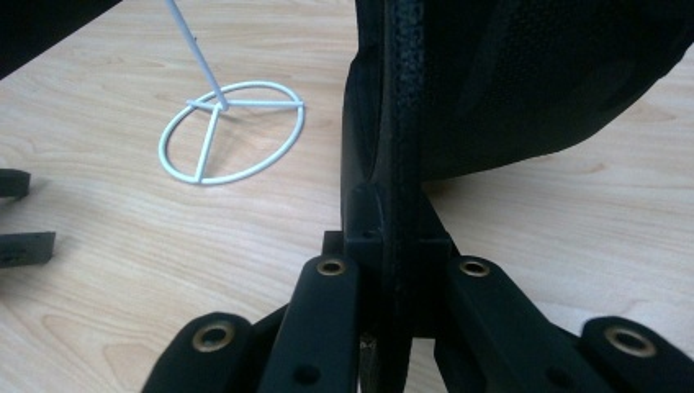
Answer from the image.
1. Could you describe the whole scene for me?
A black gripper reaches in from the bottom of the view, with a dark fabric item between its fingers. Behind it is a pale wood-grain surface, where a white wire stand with a round base stands at the upper left. Parts of other dark objects show at the left edge.
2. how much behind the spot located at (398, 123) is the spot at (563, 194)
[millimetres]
Around 177 mm deeper.
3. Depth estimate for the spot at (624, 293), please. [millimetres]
That's 193 mm.
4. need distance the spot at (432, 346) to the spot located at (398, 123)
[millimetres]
Close to 164 mm.
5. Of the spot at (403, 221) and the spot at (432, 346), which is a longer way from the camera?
It's the spot at (432, 346).
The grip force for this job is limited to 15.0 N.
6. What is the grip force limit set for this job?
15.0 N
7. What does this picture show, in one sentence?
It shows a close-up of a black gripper at a dark fabric item over a light wood-grain surface, with a white round-based wire stand nearby.
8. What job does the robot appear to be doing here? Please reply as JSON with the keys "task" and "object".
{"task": "gripping or handling an item above a table", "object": "dark fabric item, possibly a cap"}
